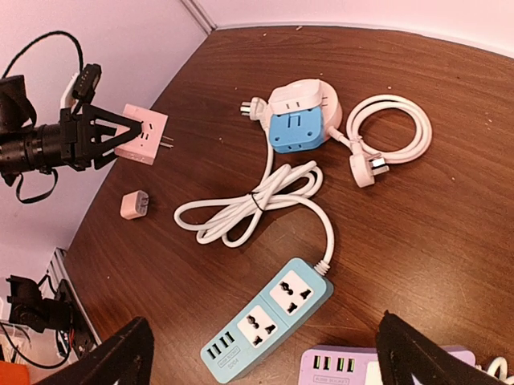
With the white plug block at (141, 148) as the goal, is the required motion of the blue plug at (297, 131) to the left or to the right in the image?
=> left
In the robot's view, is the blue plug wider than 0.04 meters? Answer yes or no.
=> yes
